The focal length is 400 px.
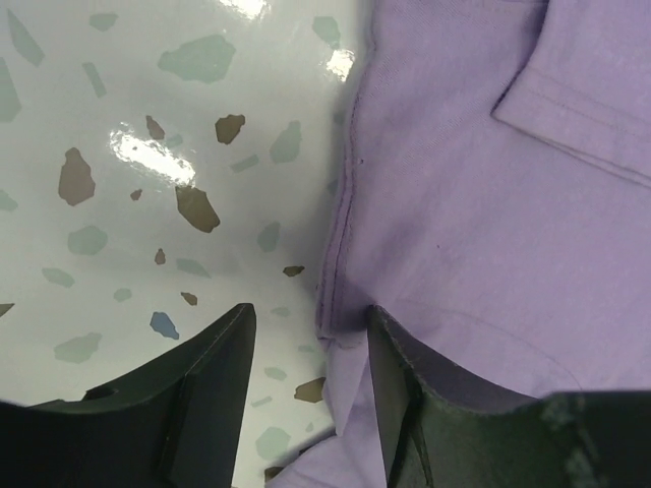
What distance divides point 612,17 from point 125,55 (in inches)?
6.91

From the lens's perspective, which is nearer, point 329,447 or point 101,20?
point 101,20

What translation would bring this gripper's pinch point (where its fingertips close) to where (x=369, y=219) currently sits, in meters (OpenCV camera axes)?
(0.023, -0.035, 0.007)

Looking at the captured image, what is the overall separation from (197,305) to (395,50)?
126 mm

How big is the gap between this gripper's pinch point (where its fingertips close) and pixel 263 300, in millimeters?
33

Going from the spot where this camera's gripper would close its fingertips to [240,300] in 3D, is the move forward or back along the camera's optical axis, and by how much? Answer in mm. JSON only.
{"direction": "forward", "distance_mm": 23}

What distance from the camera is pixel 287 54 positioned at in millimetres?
136

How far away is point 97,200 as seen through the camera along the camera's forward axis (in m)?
0.145

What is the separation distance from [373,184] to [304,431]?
5.42 inches

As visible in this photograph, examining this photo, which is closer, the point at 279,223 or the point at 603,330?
the point at 279,223

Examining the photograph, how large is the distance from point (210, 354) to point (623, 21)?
0.186 metres

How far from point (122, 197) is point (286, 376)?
0.356ft

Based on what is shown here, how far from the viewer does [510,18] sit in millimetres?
141

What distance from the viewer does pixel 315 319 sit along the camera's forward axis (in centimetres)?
16.9

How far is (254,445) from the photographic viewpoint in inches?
8.14

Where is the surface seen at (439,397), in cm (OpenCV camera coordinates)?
(1.8, 2.5, 6.7)

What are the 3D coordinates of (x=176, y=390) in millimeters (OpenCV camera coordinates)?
(-29, 27, 73)

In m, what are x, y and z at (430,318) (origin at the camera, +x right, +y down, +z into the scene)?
(0.046, 0.033, 0.185)

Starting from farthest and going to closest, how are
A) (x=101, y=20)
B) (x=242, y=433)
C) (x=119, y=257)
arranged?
(x=242, y=433) > (x=119, y=257) > (x=101, y=20)

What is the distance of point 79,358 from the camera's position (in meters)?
0.170

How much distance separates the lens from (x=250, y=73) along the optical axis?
136 millimetres

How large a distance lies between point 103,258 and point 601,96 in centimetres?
21.0

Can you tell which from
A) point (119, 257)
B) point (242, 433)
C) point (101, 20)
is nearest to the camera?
point (101, 20)

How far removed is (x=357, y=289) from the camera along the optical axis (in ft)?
0.540

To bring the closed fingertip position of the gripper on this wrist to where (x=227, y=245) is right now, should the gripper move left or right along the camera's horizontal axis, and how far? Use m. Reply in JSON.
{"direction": "left", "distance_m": 0.034}

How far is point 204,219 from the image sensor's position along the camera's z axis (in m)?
0.154

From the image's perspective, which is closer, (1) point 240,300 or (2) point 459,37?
(2) point 459,37
